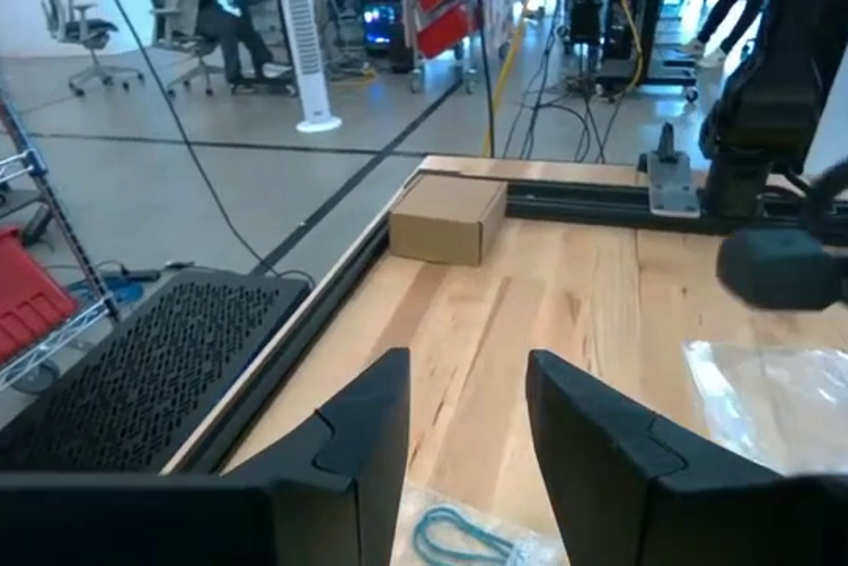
Query: Does the width of the cardboard box at [446, 217] exceed 30 cm?
[A] Yes
[B] No
Result: [B] No
